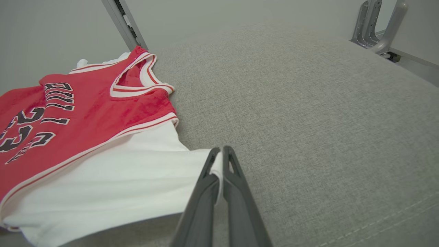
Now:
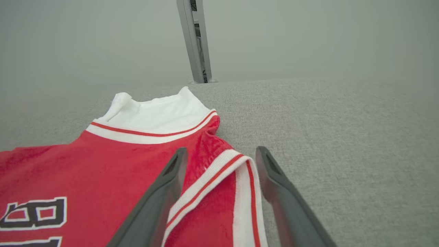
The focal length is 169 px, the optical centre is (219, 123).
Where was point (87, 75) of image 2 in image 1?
hidden
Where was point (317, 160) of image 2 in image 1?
[193, 59]
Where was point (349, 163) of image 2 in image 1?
[210, 55]
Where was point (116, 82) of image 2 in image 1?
hidden
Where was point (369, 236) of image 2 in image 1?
[209, 74]
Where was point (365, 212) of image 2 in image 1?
[210, 69]
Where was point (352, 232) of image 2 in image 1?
[201, 76]
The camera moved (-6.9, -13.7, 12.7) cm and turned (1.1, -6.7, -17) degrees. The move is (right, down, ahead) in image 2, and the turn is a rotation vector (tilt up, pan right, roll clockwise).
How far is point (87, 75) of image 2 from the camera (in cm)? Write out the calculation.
Same point in image 1: hidden, so can't triangulate
Depth by eye: about 56.3 cm
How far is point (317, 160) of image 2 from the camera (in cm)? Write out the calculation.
Same point in image 1: (193, 59)
Lens distortion: small
Corrected for the turn = (193, 59) rotated by (-1.1, 6.7, 17) degrees = (232, 61)
Parallax in y = 61 - 160 = -99 px
Pixels from centre = 61 - 123 = -62 px
Depth = (focal length * move down - pixels from centre * move ahead) / parallax = (169 * (-13.7) - (-62) * 12.7) / (-99) = (-2315.3 - (-787.4)) / (-99) = -1527.9 / (-99) = 15.4 cm
